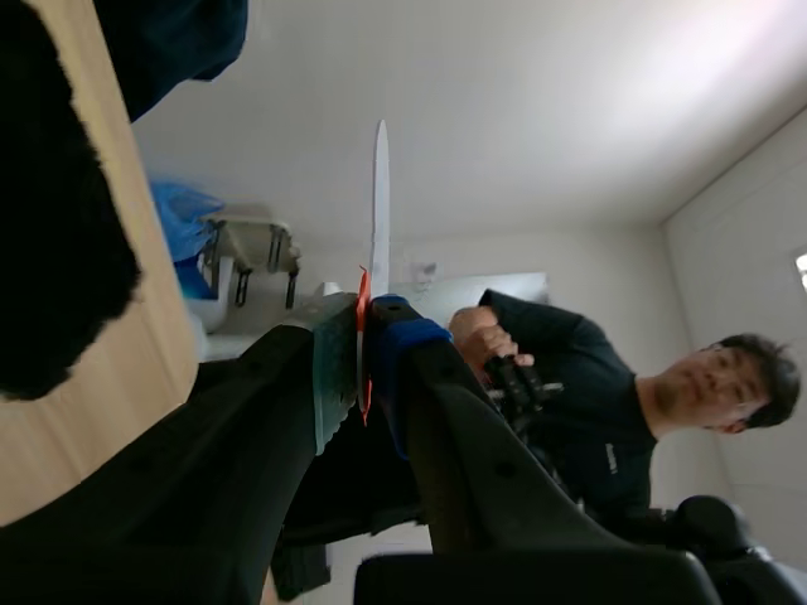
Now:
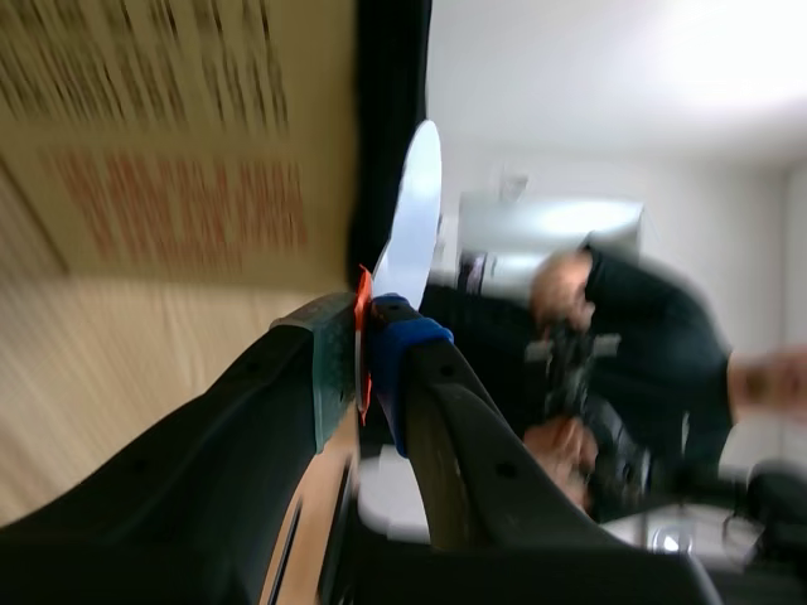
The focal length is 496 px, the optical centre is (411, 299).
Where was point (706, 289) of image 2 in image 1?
[620, 339]
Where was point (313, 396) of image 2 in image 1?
on the gripper
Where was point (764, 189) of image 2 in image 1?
[646, 240]
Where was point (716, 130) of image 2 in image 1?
[590, 196]
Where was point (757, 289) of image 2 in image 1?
[664, 330]
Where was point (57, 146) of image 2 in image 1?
out of view
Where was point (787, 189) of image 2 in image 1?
[664, 238]
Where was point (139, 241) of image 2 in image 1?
out of view
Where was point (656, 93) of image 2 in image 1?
[529, 172]
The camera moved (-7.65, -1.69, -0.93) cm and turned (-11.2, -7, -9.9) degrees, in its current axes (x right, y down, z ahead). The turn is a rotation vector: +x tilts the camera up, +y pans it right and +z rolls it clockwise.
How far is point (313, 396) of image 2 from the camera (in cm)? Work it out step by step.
Same point in image 1: it moves with the camera, so can't triangulate
Estimated depth: about 9.9 cm
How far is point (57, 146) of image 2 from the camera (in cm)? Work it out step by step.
Same point in image 1: out of view, so can't triangulate
Estimated depth: about 12.5 cm
